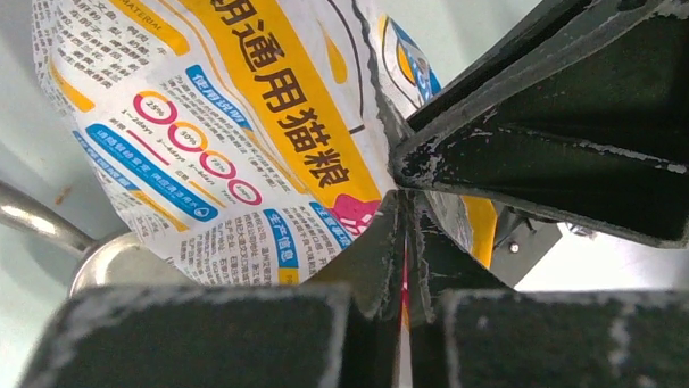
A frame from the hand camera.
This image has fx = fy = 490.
How far away along the pointing direction is the grey metal scoop from the gripper fingertips? around 0.072 m
Is the grey metal scoop further left than the gripper is? yes
